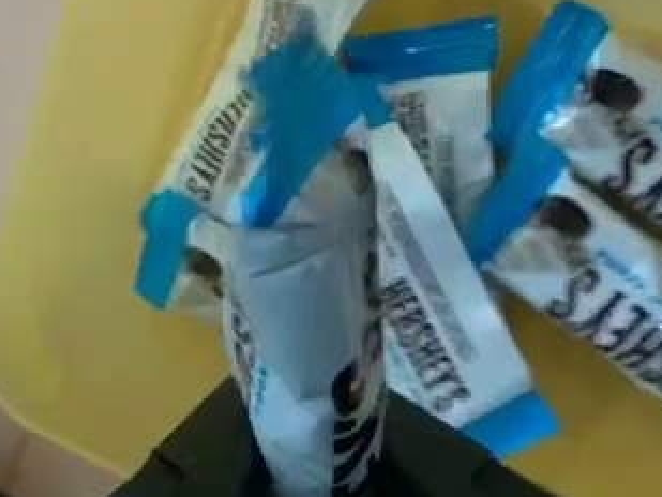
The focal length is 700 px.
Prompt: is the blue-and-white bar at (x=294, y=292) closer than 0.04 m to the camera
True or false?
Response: False

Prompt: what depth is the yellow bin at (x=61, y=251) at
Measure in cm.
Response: ~20.0 cm

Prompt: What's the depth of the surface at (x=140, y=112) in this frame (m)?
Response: ~0.187 m

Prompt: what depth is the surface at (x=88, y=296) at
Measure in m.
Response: ~0.202 m

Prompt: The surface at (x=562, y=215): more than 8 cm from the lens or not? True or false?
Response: True

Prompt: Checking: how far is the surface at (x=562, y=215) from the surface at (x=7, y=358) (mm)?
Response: ~168 mm

